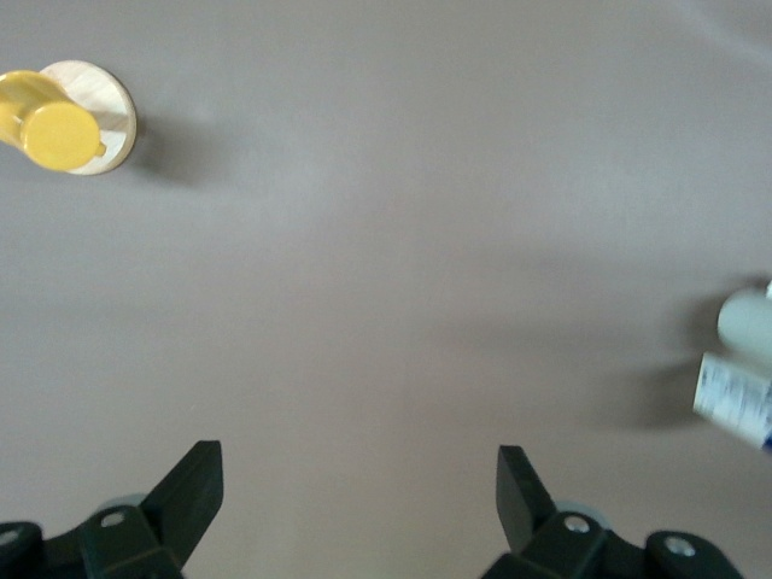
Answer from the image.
What distance along the pointing axis separates the jaws from the yellow cup @ (x=54, y=132) in centimeters? Around 27 cm.
In the image from the wrist camera, what shift lines the gripper up on the yellow cup @ (x=54, y=132) in centimeters? 29 cm left / 19 cm up.
